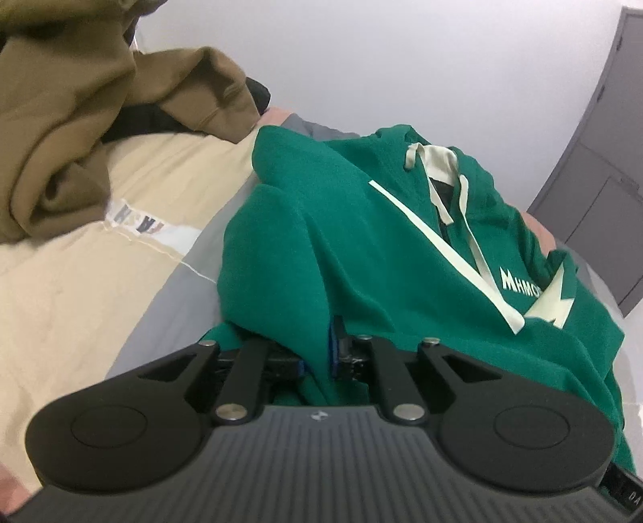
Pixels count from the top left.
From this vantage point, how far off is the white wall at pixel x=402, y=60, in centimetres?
110.2 centimetres.
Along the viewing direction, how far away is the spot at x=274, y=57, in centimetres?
114.5 centimetres.
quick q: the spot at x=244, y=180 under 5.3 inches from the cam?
No.
